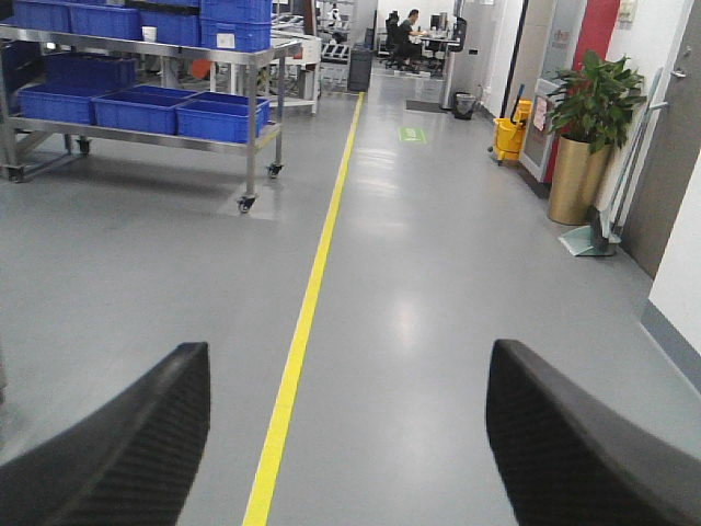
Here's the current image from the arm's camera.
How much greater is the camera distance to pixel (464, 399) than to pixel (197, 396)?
Around 5 ft deeper.
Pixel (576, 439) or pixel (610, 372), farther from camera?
Pixel (610, 372) is the farther one.
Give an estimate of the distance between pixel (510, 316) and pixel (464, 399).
It's about 2 ft.
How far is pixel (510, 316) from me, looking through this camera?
That's 8 ft.
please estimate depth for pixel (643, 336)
Roughly 7 ft.
